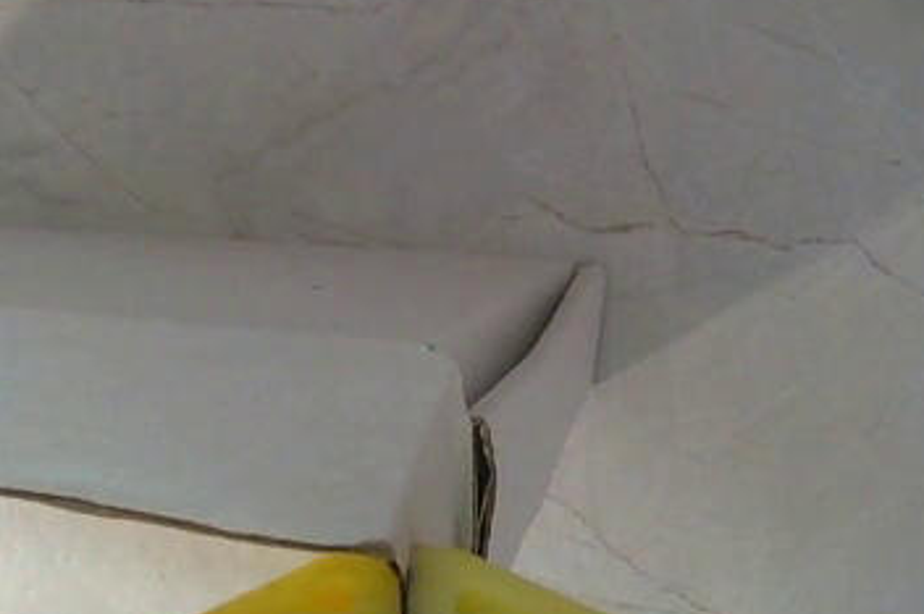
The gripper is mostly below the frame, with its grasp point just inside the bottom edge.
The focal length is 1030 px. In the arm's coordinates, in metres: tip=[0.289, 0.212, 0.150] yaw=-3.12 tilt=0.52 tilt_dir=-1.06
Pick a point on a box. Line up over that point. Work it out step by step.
Box: at (90, 434)
Going straight down, the gripper lands at: (562, 368)
Gap right in the image: about -0.038 m
Gap up in the image: about 0.011 m (measured parallel to the ground, though from here the point appears below the landing spot)
Image right, in the arm's axes = (cos(yaw), sin(yaw)) = (cos(-3.12), sin(-3.12)) = (-1.000, -0.022)
Image up, in the arm's axes = (-sin(yaw), cos(yaw)) = (0.022, -1.000)
Move = gap right * image right + gap up * image up = -0.038 * (-1.000, -0.022) + 0.011 * (0.022, -1.000) = (0.038, -0.010) m
New position = tip + move = (0.289, 0.212) + (0.038, -0.010) = (0.327, 0.202) m
Length of the move = sqrt(0.038^2 + (-0.010)^2) = 0.039 m
Already lined up (within 0.02 m)? 0.039 >= 0.02, so no
